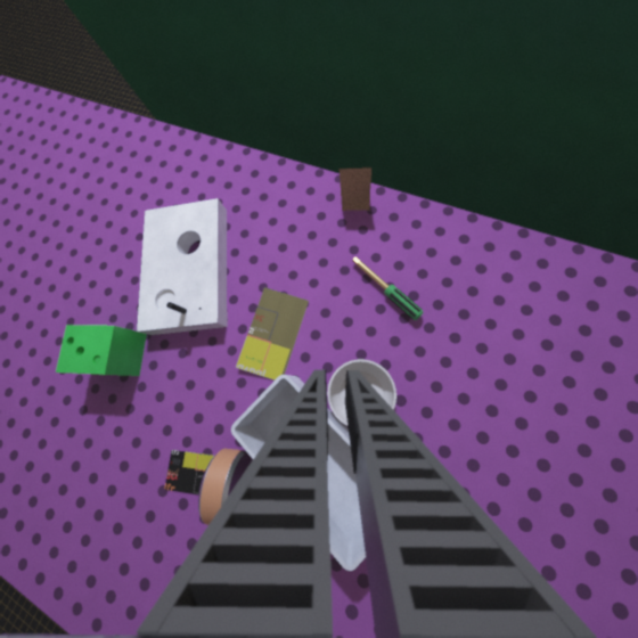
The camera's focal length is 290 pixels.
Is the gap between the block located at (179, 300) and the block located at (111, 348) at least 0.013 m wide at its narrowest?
No
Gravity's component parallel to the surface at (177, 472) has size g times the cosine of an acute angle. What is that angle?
90 deg
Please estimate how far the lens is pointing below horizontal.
75 deg
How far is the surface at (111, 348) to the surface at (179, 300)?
0.112 m
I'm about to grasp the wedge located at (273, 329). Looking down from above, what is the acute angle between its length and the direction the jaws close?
73 deg
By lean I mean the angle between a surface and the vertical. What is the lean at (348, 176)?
14 deg
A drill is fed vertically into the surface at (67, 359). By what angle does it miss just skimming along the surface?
90 deg
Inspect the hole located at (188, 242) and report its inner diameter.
0.042 m
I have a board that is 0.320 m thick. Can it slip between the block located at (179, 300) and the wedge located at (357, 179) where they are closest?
No
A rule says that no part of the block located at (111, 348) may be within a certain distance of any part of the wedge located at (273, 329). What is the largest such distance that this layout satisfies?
0.165 m
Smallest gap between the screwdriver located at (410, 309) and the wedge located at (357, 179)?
0.087 m
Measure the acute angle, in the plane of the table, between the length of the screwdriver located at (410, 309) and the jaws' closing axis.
45 deg
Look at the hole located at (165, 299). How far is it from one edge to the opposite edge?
0.035 m
